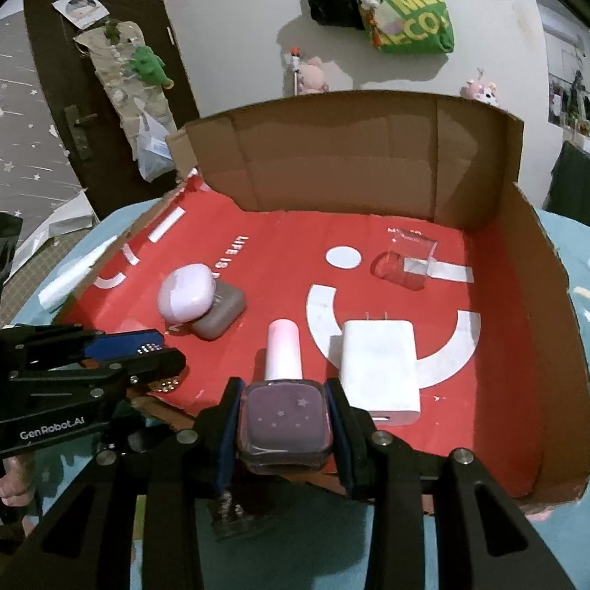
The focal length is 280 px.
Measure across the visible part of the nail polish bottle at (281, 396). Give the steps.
Real span ~ 3.3 cm
Edge pixels: (240, 401), (325, 392)
Span in the image = sqrt((325 - 240)**2 + (401 - 392)**2) = 85 px
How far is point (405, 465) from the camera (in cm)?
6.2
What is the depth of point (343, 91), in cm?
18.5
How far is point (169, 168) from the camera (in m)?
1.03
